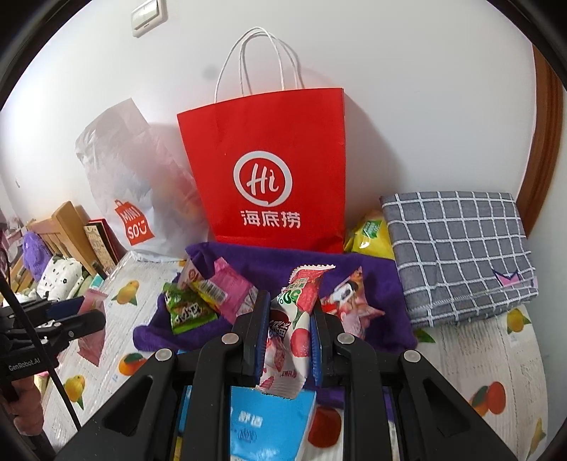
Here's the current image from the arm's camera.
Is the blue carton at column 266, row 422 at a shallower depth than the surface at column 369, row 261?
Yep
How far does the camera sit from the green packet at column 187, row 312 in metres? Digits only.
0.272
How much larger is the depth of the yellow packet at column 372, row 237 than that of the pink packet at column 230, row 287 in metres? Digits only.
0.069
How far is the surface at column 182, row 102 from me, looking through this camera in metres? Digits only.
0.317
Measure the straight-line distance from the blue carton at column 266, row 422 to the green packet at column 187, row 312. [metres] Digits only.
0.188
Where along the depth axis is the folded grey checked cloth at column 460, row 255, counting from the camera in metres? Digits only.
0.276
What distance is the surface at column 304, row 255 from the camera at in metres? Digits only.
0.342
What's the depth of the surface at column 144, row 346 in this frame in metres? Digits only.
0.244
